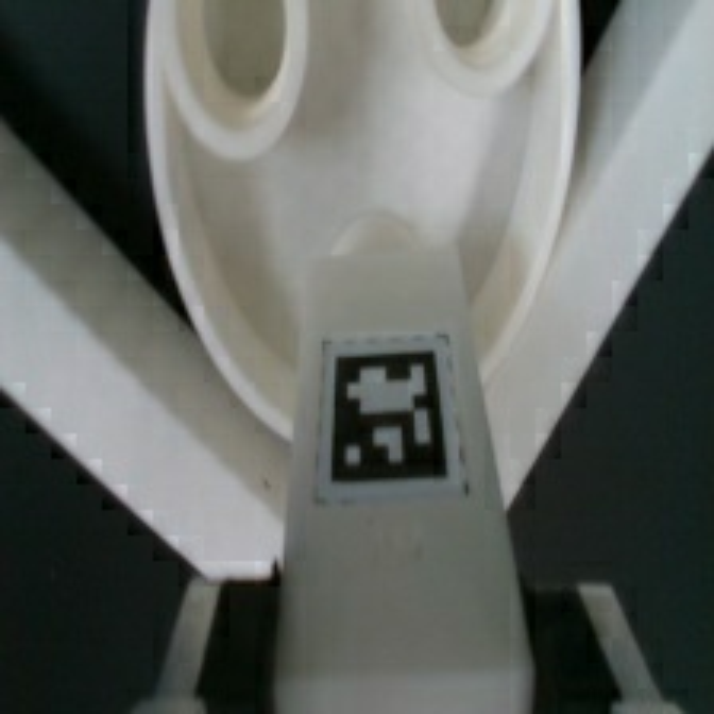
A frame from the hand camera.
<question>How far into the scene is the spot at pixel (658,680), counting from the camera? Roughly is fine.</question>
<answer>21 centimeters.</answer>
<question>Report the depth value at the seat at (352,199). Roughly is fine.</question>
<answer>15 centimeters.</answer>
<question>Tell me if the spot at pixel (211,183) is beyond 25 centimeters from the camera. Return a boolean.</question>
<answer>False</answer>
